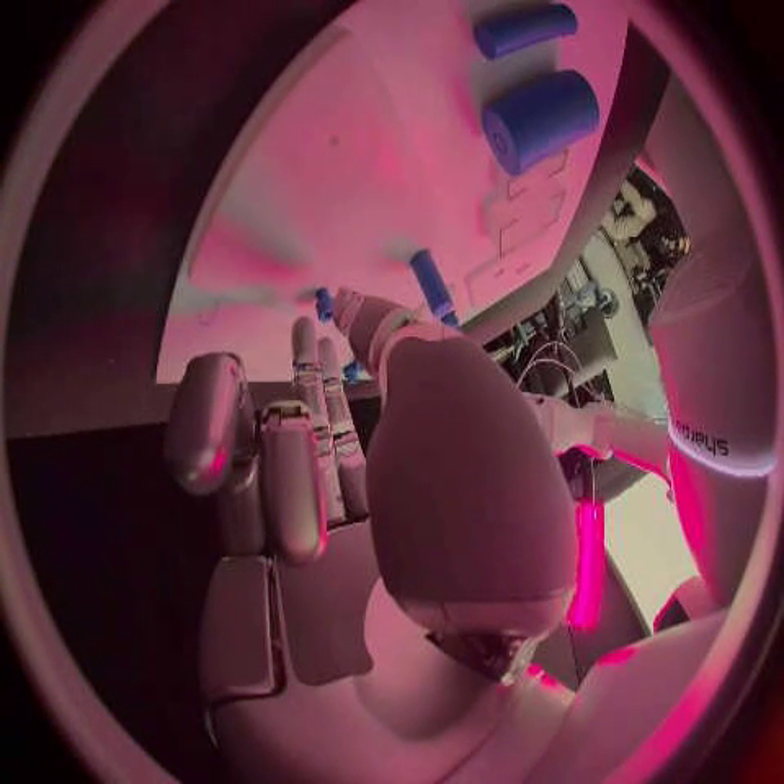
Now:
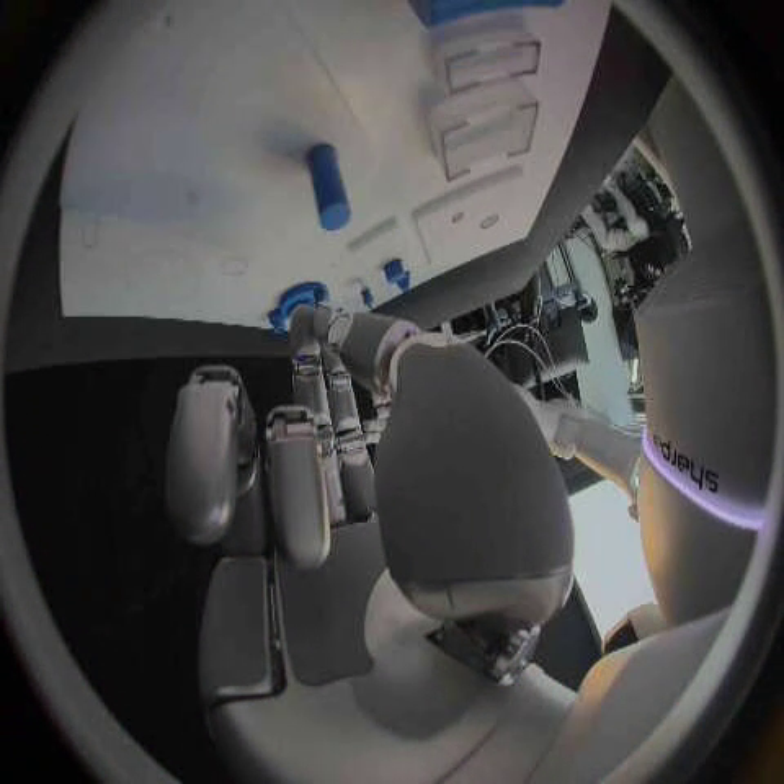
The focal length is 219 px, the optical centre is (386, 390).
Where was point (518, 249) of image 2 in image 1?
[544, 277]
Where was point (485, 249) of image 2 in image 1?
[517, 286]
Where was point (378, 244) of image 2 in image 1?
hidden
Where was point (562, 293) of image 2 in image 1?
[583, 295]
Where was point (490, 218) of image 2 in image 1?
[524, 265]
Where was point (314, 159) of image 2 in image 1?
[415, 261]
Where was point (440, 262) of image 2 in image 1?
[481, 305]
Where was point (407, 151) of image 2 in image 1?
[469, 237]
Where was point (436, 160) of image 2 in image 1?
[488, 239]
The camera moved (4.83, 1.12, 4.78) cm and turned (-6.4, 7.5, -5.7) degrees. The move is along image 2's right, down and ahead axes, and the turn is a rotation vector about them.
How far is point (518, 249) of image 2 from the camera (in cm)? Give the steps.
Same point in image 1: (544, 277)
Lens distortion: too large to triangulate
Depth ≈ 31.9 cm
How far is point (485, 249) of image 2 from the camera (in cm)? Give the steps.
Same point in image 1: (517, 286)
Lens distortion: too large to triangulate
Depth ≈ 28.4 cm
